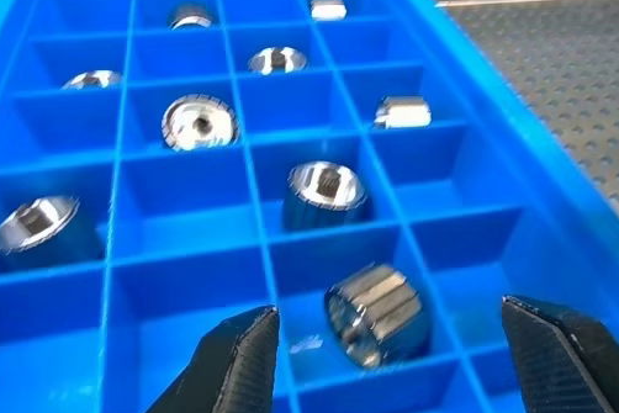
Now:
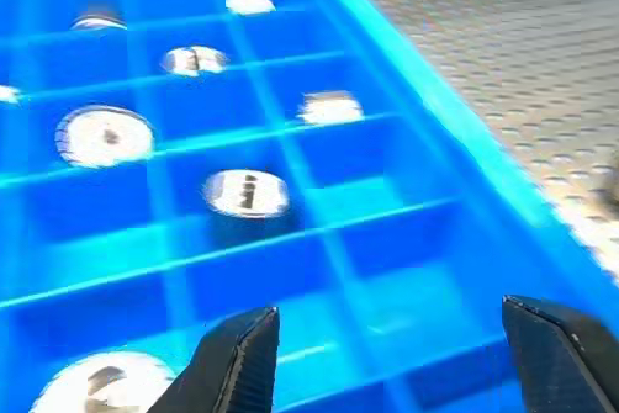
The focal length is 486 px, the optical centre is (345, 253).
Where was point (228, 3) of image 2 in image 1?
[313, 10]
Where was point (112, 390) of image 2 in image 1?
hidden
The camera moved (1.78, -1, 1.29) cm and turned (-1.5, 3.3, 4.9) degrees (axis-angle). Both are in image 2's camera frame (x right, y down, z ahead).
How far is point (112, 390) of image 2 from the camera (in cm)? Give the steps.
Same point in image 1: hidden, so can't triangulate
Depth ≈ 13.8 cm
